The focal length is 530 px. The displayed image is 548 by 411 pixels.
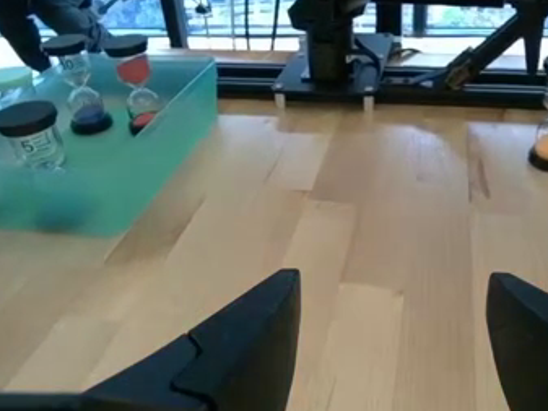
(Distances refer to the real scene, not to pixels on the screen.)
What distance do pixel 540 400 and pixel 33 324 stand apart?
37.6cm

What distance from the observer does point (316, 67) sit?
24.35 inches

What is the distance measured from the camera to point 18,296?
16.29 inches

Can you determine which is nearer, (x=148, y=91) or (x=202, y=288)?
(x=202, y=288)

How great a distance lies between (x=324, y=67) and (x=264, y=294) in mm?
553

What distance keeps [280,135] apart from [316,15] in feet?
0.46

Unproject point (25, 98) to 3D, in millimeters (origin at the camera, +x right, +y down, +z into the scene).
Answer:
(-230, -100, 523)

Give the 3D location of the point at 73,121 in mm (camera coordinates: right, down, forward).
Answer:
(-222, -95, 625)

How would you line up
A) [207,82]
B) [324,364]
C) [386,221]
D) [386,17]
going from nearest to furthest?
1. [324,364]
2. [386,221]
3. [207,82]
4. [386,17]

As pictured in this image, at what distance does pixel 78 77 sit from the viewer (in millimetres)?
607

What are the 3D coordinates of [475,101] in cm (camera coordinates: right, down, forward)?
(23.4, -12.1, 58.4)

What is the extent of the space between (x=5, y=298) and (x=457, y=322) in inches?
12.84

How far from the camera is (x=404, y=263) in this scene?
38.9 centimetres

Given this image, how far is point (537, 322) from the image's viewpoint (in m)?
0.08

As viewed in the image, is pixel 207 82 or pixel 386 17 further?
pixel 386 17

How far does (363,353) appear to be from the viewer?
0.33 meters

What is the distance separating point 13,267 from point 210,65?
282mm

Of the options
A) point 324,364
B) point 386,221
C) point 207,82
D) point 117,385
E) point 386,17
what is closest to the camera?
point 117,385

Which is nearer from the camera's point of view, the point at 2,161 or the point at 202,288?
the point at 202,288

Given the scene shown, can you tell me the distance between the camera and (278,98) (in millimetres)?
631

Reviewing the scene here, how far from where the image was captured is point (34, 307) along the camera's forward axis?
401mm

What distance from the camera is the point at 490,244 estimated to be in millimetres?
394

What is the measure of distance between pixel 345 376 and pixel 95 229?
0.833ft
